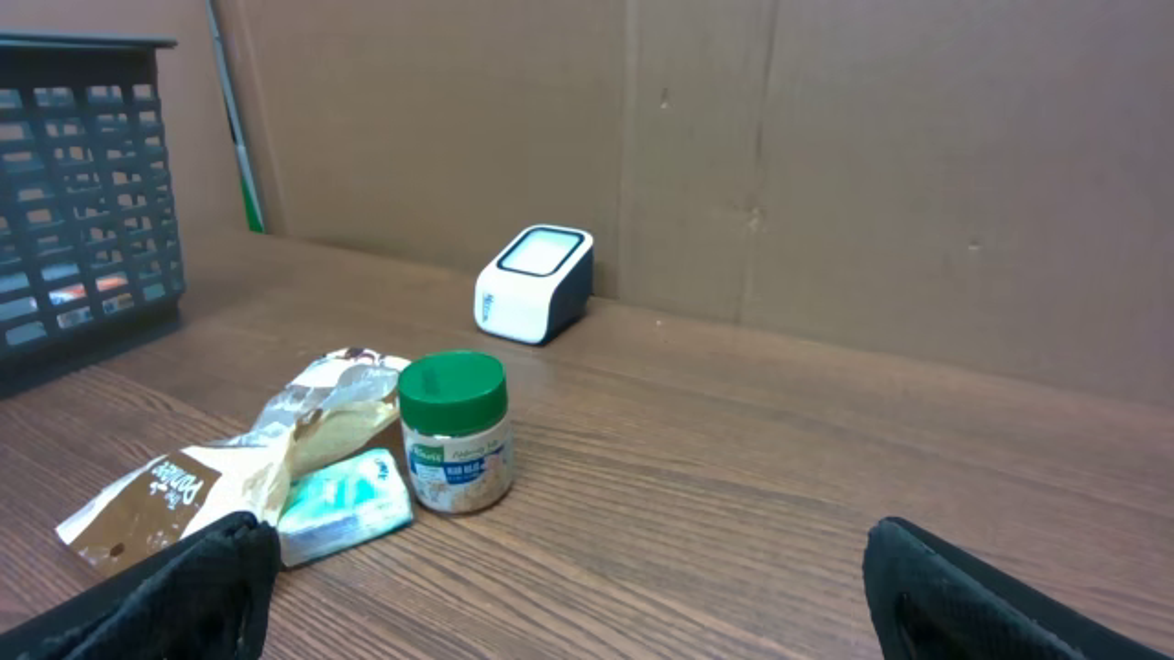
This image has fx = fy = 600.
* **the jar longest dimension:** 10 cm
* **width across the jar:** 6 cm
* **deeper object, the jar vs the basket:** The basket
